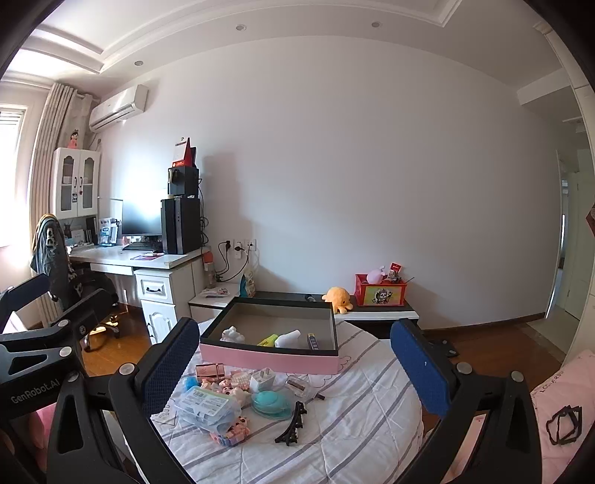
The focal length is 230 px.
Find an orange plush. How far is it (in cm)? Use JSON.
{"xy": [346, 306], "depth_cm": 136.3}
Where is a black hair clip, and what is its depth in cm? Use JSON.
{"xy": [290, 436], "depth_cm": 25.0}
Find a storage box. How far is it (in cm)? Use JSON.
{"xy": [257, 318], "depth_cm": 62.7}
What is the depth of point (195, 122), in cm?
152.6
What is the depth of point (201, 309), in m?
1.354
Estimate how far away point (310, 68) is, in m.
1.372
